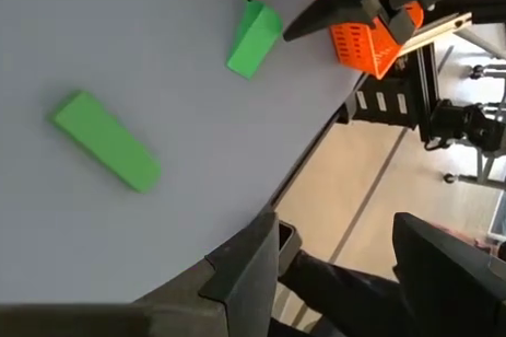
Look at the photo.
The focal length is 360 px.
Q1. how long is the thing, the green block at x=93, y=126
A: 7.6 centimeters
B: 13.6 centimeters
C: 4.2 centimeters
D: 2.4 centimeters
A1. A

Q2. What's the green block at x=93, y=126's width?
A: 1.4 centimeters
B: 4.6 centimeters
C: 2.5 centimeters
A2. C

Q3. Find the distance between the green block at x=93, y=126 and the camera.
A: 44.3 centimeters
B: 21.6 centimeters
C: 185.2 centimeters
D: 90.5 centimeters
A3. B

